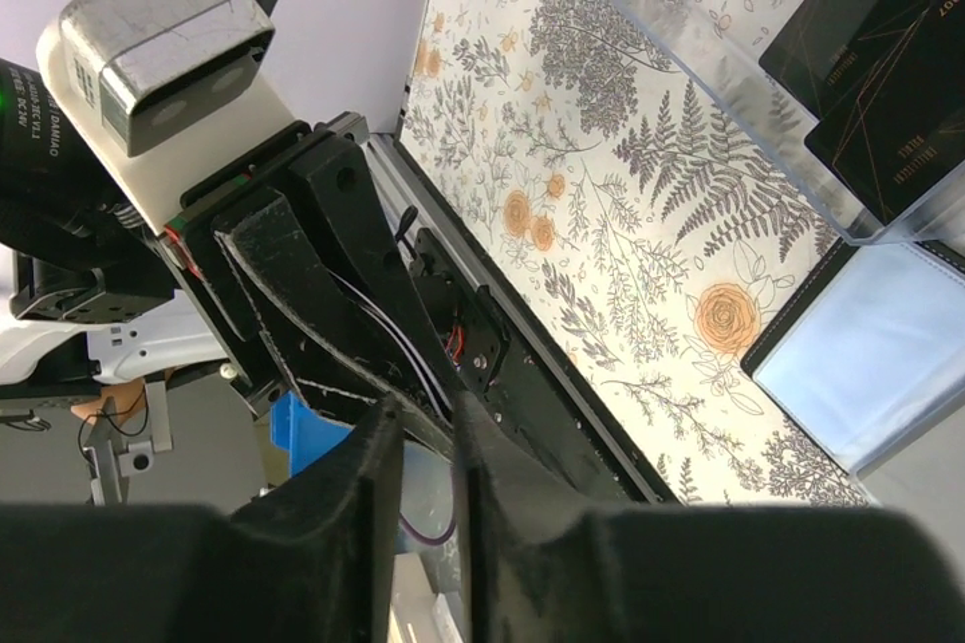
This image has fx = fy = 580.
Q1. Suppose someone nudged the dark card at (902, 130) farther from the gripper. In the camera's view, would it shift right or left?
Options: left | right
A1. right

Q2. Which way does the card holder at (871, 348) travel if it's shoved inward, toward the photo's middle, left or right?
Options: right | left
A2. left

